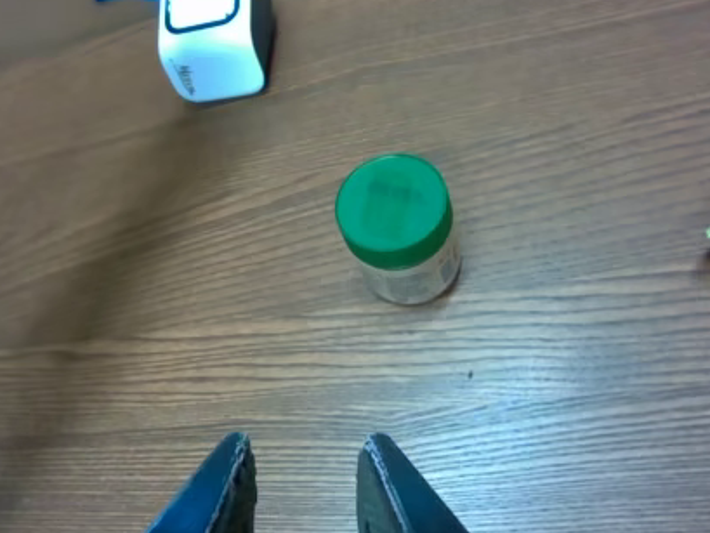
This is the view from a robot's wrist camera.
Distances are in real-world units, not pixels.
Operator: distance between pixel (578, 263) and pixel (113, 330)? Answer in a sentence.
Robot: The actual distance between pixel (578, 263) and pixel (113, 330) is close to 34.4 centimeters.
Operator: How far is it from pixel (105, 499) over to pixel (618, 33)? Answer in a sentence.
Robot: The distance from pixel (105, 499) to pixel (618, 33) is 50.6 centimeters.
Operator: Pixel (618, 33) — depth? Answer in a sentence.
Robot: The camera is separated from pixel (618, 33) by 44.1 centimeters.
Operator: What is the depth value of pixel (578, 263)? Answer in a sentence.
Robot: From the viewpoint of this photo, pixel (578, 263) is 37.2 centimeters away.
